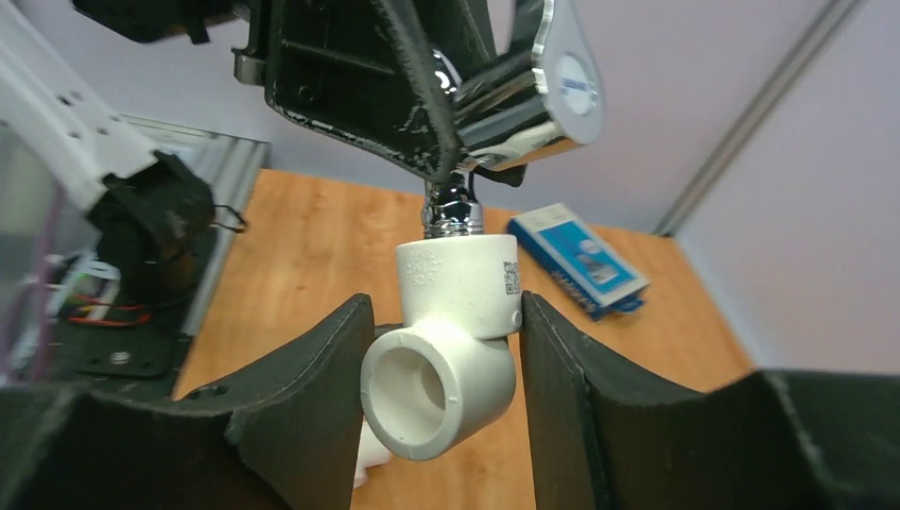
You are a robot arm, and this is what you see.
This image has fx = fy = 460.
<question>How far away does the white elbow fitting at (451,329) sit from the point where this was shot?</question>
<answer>12.3 cm</answer>
<question>9 cm of clearance, enough for the white elbow fitting at (451,329)?</question>
<answer>Yes</answer>
<question>How far does the white elbow fitting at (451,329) extend at its longest?</question>
<answer>5.8 cm</answer>
